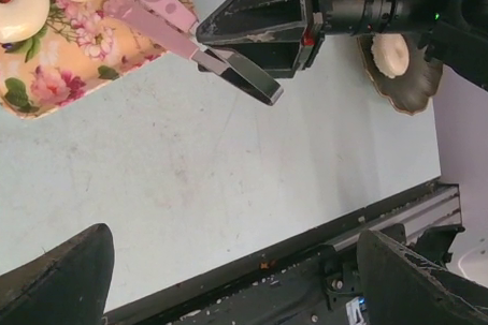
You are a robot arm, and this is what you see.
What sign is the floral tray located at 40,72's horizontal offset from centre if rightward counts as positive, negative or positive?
negative
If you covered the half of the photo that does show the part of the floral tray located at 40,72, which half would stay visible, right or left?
right
